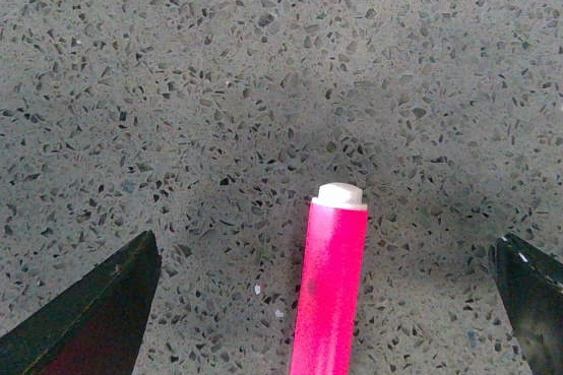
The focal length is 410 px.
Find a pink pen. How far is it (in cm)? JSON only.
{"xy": [337, 221], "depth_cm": 10.1}
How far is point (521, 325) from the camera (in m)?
0.088
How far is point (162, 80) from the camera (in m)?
0.114
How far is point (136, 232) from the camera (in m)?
0.112
